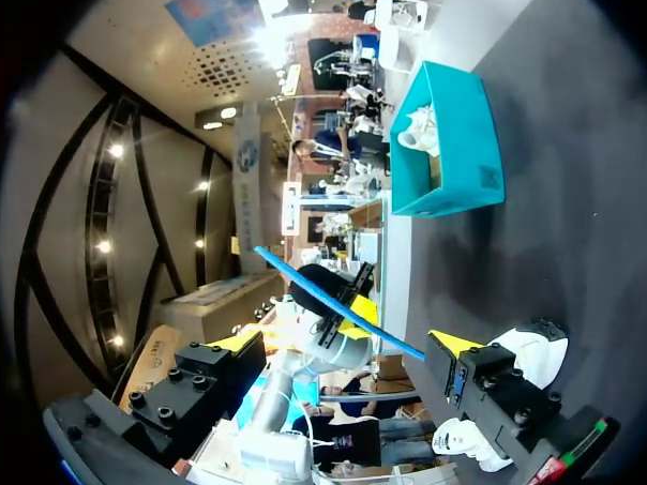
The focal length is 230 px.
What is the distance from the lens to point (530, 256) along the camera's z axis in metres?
0.24

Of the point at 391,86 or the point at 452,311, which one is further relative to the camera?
the point at 391,86

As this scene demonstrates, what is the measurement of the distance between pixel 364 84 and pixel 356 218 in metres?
5.59

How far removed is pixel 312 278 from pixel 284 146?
7320 mm

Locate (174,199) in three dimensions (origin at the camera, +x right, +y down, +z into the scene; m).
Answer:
(-4.103, -1.197, 5.107)

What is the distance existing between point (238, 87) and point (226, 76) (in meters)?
0.56

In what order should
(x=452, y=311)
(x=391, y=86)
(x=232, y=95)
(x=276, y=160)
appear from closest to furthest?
(x=452, y=311) < (x=391, y=86) < (x=232, y=95) < (x=276, y=160)

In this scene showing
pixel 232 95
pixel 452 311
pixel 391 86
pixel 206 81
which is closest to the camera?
pixel 452 311

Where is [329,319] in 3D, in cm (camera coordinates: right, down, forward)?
(0.7, 11.0, 30.8)

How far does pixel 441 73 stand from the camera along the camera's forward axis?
0.31 m

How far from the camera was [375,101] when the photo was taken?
3.91m

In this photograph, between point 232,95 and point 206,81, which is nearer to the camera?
point 206,81

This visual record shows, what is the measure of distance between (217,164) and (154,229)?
3131 mm

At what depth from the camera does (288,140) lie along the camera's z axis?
6627 mm

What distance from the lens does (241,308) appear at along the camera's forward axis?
5.91 meters

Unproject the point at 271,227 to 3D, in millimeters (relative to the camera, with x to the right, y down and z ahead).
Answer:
(-1699, -494, 7232)

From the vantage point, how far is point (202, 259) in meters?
6.26

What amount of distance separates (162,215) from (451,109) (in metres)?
6.31

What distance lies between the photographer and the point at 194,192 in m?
5.81

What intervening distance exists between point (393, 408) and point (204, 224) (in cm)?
670.8

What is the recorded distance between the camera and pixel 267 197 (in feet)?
22.93

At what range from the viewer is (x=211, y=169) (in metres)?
6.38
